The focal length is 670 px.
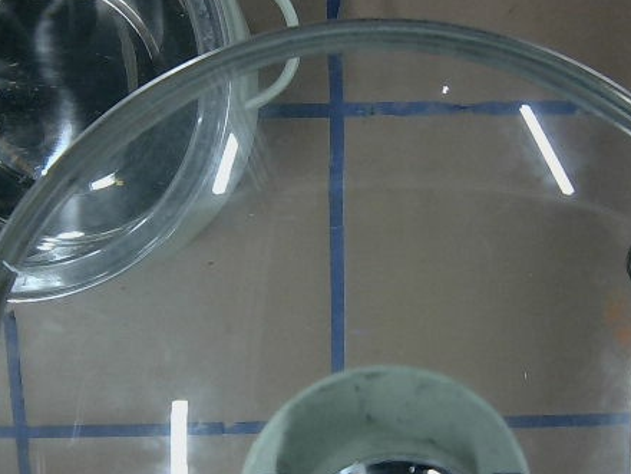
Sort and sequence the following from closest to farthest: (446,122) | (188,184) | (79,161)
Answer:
(79,161) < (188,184) < (446,122)

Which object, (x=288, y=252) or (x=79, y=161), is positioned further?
(x=288, y=252)

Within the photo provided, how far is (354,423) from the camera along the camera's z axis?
0.487 feet

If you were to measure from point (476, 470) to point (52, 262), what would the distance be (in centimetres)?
29.2

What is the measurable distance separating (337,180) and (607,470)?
0.311 meters

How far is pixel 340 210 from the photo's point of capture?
0.486 metres

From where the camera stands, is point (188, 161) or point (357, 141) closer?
point (188, 161)

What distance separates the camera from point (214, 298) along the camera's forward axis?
49.5 centimetres

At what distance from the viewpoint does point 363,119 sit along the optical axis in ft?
1.570

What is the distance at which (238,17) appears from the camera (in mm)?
365

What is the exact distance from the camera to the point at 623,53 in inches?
18.56

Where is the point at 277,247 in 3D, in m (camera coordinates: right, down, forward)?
(-0.028, 0.008, 0.490)

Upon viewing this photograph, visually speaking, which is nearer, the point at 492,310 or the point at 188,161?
the point at 188,161

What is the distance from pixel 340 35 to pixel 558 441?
1.416ft

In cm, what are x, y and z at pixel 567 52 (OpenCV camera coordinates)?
(17.7, -13.0, 47.1)

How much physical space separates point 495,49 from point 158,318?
0.375m

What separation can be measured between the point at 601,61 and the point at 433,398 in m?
0.400

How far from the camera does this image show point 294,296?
495 millimetres

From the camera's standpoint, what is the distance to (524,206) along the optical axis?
485mm

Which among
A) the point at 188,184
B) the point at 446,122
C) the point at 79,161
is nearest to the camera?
the point at 79,161

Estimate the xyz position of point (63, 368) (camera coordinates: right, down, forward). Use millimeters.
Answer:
(-188, 98, 500)

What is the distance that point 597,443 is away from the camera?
1.665ft

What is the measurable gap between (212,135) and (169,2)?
0.370 ft
